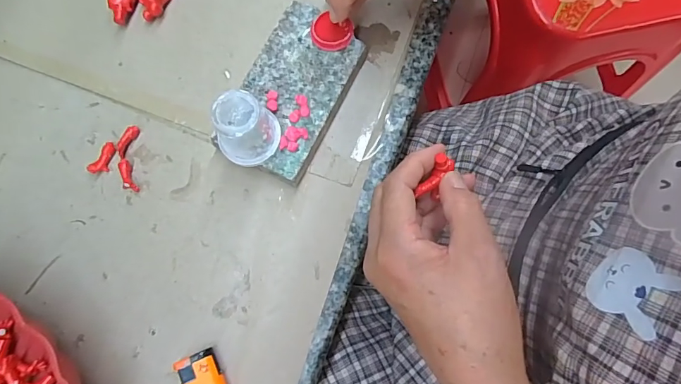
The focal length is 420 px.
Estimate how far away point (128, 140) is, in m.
0.28
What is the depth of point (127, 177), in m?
0.27
